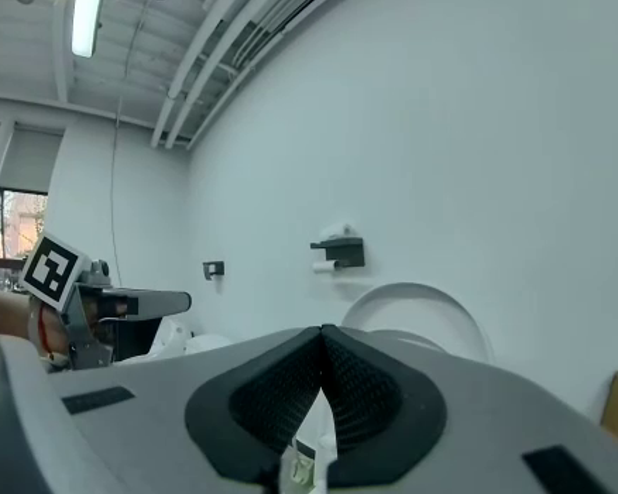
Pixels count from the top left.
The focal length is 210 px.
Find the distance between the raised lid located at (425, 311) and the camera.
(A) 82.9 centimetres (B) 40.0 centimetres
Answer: (B) 40.0 centimetres
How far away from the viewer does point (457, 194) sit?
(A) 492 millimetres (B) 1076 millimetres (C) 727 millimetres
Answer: (A) 492 millimetres
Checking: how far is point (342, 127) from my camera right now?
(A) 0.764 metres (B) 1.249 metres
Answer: (A) 0.764 metres
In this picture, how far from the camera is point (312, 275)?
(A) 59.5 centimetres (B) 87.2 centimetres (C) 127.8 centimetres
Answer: (B) 87.2 centimetres
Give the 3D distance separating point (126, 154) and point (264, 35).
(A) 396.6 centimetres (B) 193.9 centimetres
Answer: (B) 193.9 centimetres
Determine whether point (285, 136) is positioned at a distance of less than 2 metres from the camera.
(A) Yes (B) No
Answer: (A) Yes
